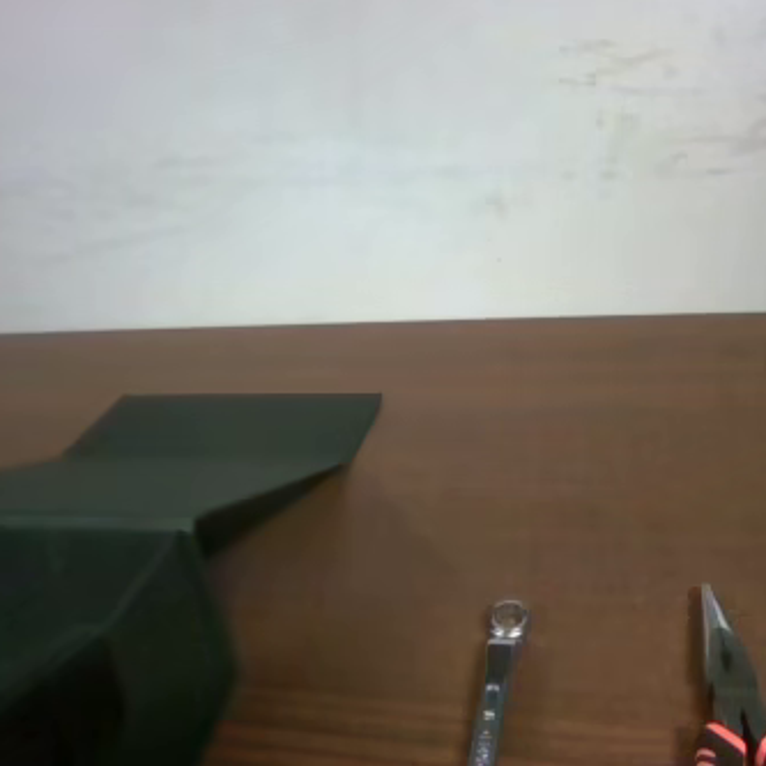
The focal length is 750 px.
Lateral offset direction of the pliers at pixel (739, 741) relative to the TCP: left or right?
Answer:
Right, I think.
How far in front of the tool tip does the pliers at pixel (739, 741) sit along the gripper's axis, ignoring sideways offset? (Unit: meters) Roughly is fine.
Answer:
Roughly 0.11 meters.
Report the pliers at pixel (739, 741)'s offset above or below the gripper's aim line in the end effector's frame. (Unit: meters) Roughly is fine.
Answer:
It's 0.14 meters down.
